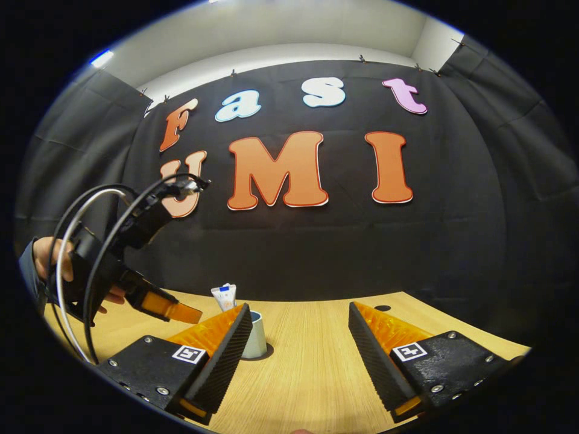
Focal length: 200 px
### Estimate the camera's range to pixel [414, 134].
It's about 56.0 cm away.

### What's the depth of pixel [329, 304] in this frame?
Close to 55.3 cm.

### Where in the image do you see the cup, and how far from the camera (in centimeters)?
[257, 337], 28.4 cm

